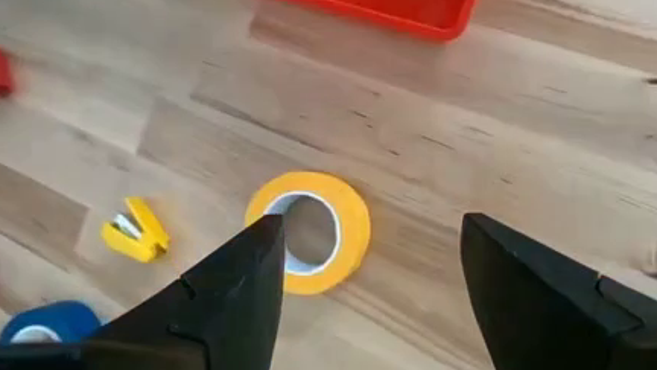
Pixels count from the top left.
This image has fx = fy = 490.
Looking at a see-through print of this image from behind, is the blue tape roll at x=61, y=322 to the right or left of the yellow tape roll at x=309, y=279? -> right
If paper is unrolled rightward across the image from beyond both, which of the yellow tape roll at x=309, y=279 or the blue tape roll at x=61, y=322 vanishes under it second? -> the yellow tape roll
